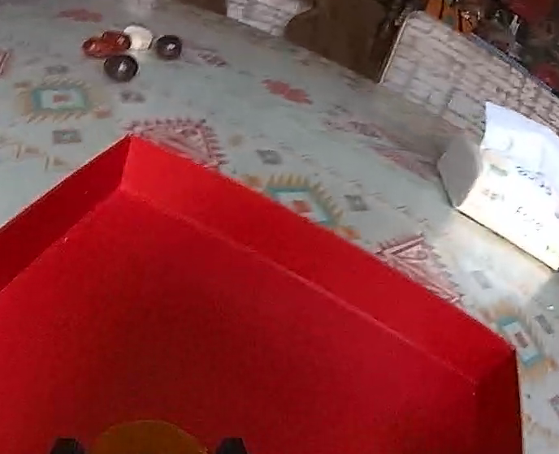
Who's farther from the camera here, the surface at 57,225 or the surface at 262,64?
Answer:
the surface at 262,64
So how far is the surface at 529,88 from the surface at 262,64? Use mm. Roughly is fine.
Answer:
617mm
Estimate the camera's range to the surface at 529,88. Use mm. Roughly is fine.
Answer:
872mm
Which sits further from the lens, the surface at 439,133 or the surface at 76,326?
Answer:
the surface at 439,133
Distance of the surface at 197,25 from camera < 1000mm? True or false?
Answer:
true
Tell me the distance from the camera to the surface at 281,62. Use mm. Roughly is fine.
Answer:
576mm
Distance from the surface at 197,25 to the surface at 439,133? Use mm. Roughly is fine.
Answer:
330mm
